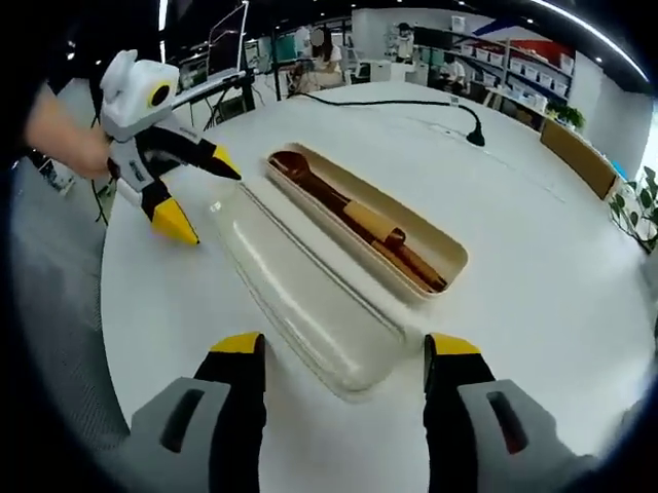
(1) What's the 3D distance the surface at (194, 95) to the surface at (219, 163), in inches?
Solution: 16.4 inches
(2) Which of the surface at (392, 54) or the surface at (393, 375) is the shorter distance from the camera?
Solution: the surface at (393, 375)
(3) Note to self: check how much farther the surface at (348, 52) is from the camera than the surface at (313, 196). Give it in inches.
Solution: 88.8 inches
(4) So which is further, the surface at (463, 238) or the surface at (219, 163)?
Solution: the surface at (219, 163)
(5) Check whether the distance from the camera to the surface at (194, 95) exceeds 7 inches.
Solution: yes
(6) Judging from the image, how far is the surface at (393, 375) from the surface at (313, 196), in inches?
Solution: 6.1 inches
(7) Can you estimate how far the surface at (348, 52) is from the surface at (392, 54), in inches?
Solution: 72.8 inches
